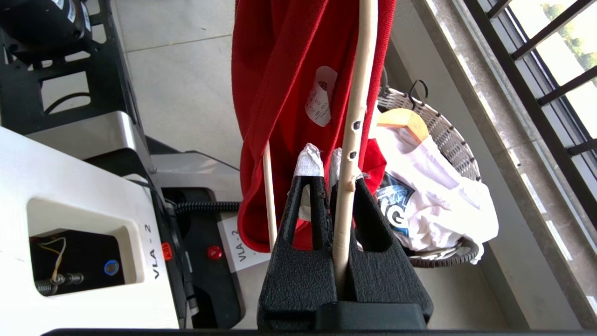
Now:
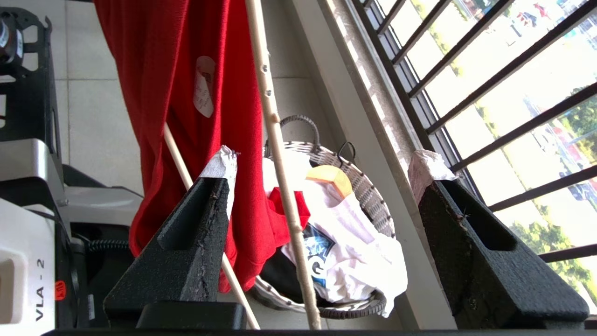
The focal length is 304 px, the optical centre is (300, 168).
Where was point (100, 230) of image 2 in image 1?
[182, 193]
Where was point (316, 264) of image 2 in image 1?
[396, 213]
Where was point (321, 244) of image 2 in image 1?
[399, 192]
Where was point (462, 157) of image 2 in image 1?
[559, 83]
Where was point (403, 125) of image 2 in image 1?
[480, 54]
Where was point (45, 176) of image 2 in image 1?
[134, 147]
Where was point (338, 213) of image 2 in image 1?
[414, 158]
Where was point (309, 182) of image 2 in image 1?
[381, 129]
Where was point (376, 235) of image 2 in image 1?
[460, 179]
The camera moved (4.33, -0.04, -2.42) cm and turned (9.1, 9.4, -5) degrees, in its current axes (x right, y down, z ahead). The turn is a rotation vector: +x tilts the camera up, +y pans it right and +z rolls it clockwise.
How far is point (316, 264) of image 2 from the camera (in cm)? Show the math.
Match in image 1: (396, 213)
Lens distortion: small
Without the rotation = (396, 213) rotated by (-9.1, -9.4, 5) degrees = (340, 268)
Parallax in x = 340 - 316 = 24 px
Pixels from centre = 340 - 300 = 40 px
Depth = (focal length * move right - pixels from centre * move ahead) / parallax = (304 * 4.33 - 40 * (-2.42)) / 24 = (1316.32 - (-96.8)) / 24 = 1413.12 / 24 = 58.9 cm
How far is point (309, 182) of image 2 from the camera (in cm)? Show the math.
Match in image 1: (381, 129)
Lens distortion: small
Without the rotation = (381, 129) rotated by (-9.1, -9.4, 5) degrees = (330, 183)
Parallax in x = 330 - 309 = 21 px
Pixels from centre = 330 - 300 = 30 px
Depth = (focal length * move right - pixels from centre * move ahead) / parallax = (304 * 4.33 - 30 * (-2.42)) / 21 = (1316.32 - (-72.6)) / 21 = 1388.92 / 21 = 66.1 cm
